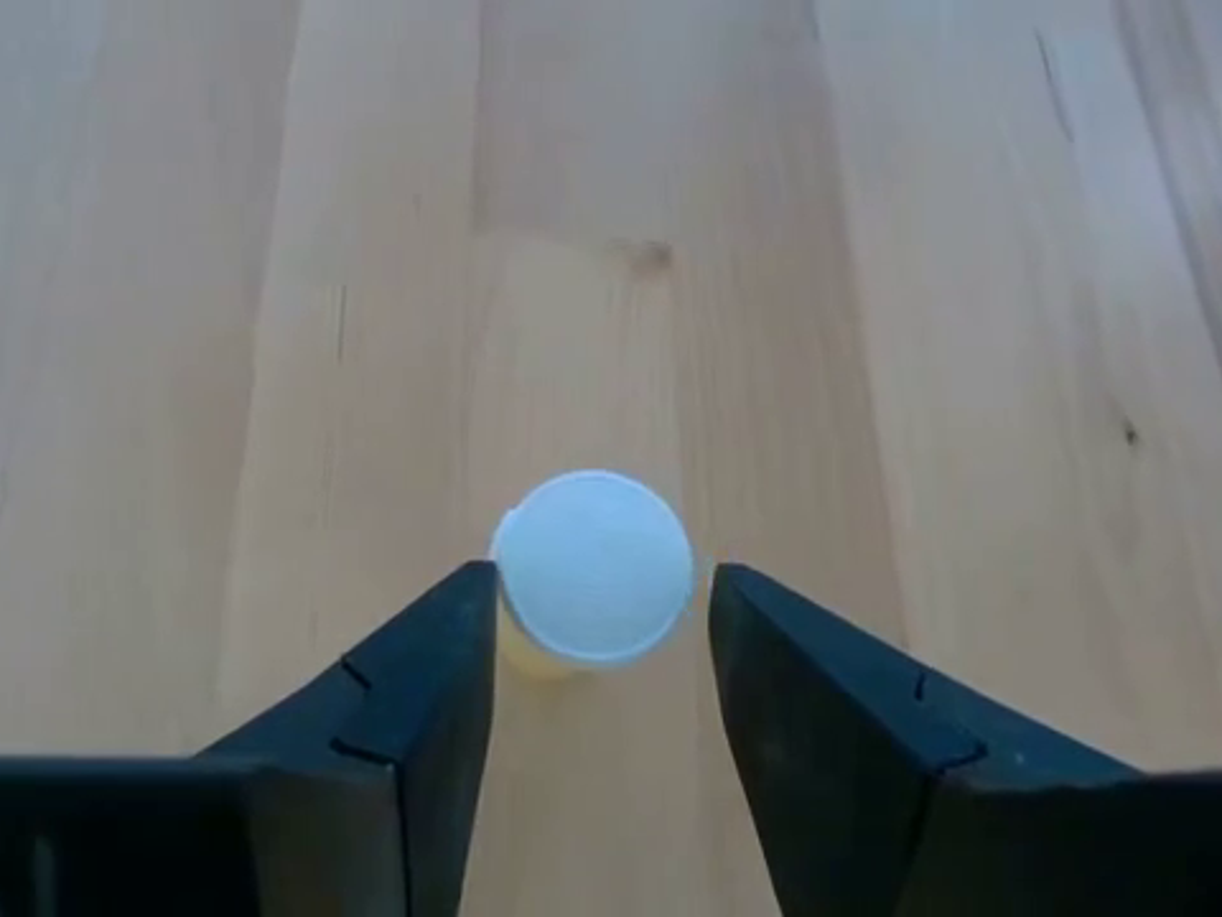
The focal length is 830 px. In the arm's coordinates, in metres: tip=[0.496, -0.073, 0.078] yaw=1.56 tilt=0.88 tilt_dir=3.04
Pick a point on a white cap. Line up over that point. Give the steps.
White cap: pixel (589, 543)
Going straight down, the gripper lands at: (606, 609)
Offset right in the picture ≈ -0.002 m
Offset up in the picture ≈ 0.009 m
Picture right, in the arm's axes = (cos(yaw), sin(yaw)) = (cos(1.56), sin(1.56)) = (0.011, 1.000)
Picture up, in the arm's axes = (-sin(yaw), cos(yaw)) = (-1.000, 0.011)
Move = offset right × picture right + offset up × picture up = -0.002 × (0.011, 1.000) + 0.009 × (-1.000, 0.011) = (-0.009, -0.002) m
Target = tip + move = (0.496, -0.073) + (-0.009, -0.002) = (0.487, -0.075) m
Distance to move = √((-0.009)² + (-0.002)²) = 0.009 m
Lined up before the move (within 0.02 m)? 0.009 < 0.02, so yes
